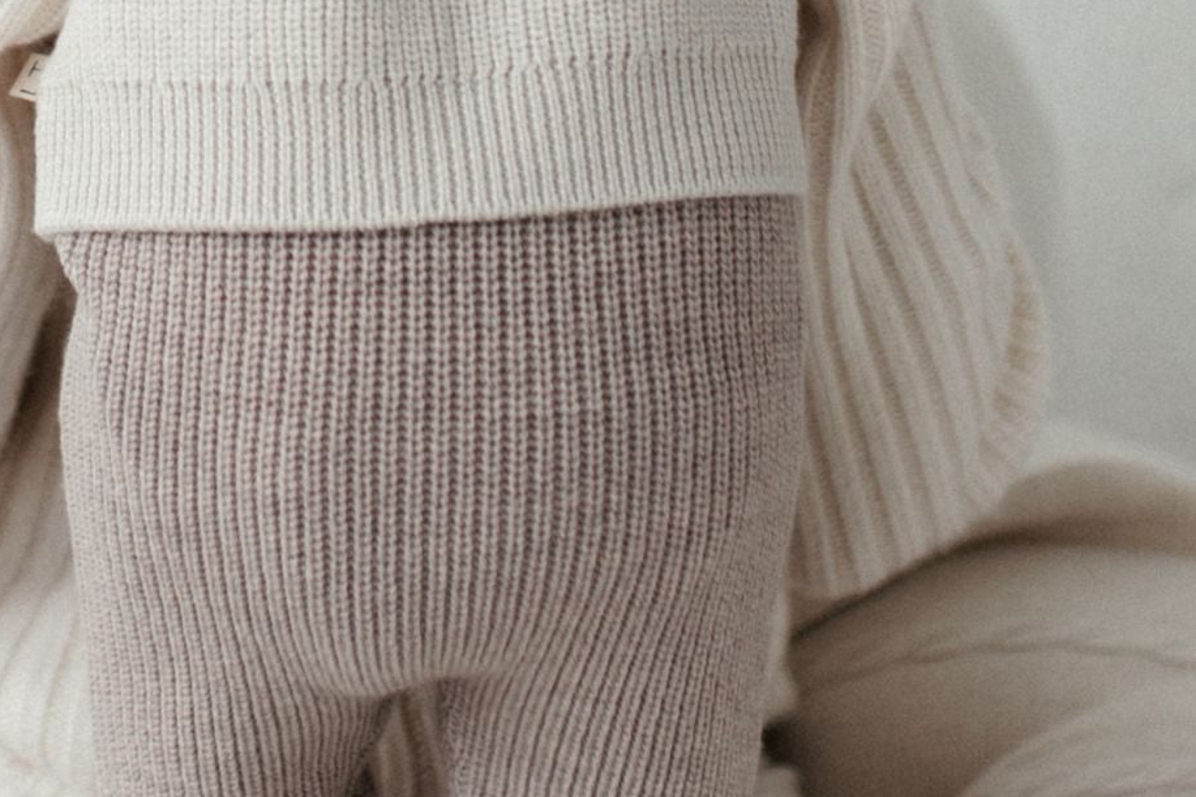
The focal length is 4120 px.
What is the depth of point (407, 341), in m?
1.15
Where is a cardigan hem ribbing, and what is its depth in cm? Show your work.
Position in the image: (428, 138)
Opposite edges: (33, 166), (797, 118)
Span in pixels = sqrt((797 - 33)**2 + (166 - 118)**2) = 766 px
Physical span ~ 21.5 cm
Distance from the camera = focal length * physical span / span in pixels = 4120 * 21.5 / 766 = 115.6 cm
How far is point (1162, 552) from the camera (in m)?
1.65
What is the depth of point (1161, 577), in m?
1.62
